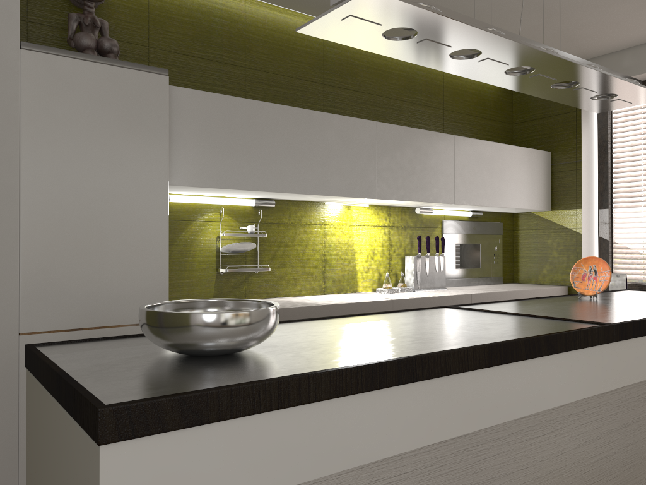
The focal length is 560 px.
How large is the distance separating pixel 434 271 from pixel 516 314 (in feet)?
5.59

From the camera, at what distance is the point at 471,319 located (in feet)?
5.99

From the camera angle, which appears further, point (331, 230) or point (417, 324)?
point (331, 230)

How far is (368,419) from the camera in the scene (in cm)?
111

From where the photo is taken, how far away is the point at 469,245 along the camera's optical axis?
4.05 metres

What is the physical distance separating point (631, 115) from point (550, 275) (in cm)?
123

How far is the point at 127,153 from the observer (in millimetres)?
2164

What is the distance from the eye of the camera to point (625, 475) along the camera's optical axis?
213 cm

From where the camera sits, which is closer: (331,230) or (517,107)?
(331,230)

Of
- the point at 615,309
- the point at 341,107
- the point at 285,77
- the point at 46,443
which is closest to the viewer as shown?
the point at 46,443

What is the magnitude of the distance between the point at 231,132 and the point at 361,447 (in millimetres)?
1804

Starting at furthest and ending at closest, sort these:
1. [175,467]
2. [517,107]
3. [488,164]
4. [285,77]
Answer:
[517,107], [488,164], [285,77], [175,467]

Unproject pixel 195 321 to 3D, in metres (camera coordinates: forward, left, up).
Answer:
(1.11, 0.25, -0.16)

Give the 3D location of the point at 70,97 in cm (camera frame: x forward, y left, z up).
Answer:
(205, 92, 53)

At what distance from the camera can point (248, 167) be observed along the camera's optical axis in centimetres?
263

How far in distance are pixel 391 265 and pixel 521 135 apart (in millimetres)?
1627

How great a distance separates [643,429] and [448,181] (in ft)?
5.68

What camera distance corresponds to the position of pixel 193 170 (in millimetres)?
2464

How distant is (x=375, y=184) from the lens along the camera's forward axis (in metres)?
3.09

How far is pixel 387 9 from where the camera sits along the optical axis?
4.81 feet

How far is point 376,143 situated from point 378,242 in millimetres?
710

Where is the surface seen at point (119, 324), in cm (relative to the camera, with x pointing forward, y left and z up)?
(214, 78, -31)
